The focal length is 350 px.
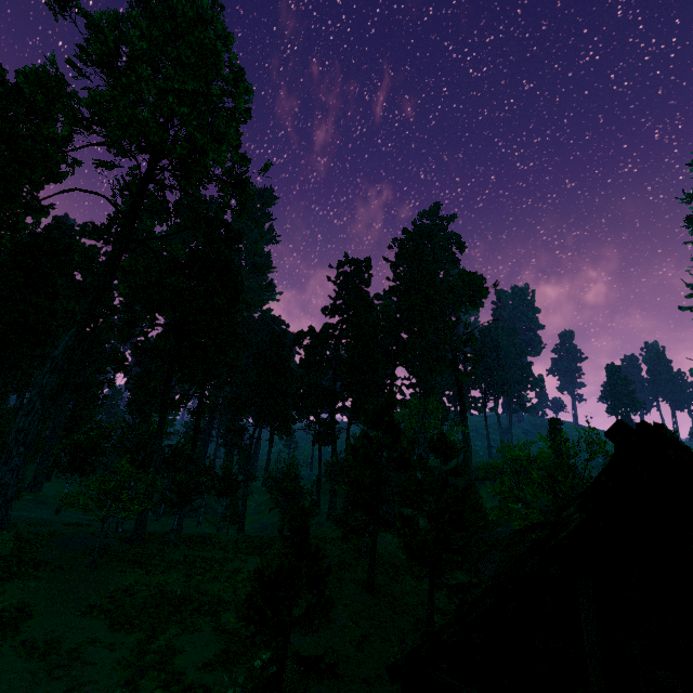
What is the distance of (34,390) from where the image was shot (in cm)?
2481

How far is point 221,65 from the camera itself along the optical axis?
33.5m

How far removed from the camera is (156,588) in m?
18.5

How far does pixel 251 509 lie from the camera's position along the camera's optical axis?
1984 inches

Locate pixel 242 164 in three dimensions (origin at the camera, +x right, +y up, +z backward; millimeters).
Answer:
(-9754, 17031, -32344)

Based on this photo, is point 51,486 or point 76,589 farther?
point 51,486

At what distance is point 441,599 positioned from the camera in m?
21.5

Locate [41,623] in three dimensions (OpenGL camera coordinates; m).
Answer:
(-12.83, -11.65, -14.59)

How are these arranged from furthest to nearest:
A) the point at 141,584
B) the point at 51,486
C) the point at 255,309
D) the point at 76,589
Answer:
1. the point at 255,309
2. the point at 51,486
3. the point at 141,584
4. the point at 76,589

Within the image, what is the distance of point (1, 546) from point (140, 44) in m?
37.1

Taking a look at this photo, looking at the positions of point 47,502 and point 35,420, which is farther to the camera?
point 47,502

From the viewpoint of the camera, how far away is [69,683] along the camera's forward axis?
1114 centimetres

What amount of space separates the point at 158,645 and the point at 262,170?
35.2 m

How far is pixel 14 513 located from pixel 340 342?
38082mm

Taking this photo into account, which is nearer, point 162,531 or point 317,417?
point 162,531

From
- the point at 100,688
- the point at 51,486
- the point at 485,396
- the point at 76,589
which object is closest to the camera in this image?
the point at 100,688

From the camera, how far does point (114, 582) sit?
18.1 metres

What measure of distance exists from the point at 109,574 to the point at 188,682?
9.87 metres

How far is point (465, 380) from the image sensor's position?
52844mm

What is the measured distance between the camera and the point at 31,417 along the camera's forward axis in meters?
23.9

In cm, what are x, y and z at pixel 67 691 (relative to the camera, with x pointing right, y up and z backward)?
(-871, -1077, -1082)

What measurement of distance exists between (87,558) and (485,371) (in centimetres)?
7612

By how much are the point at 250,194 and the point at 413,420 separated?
3421 centimetres
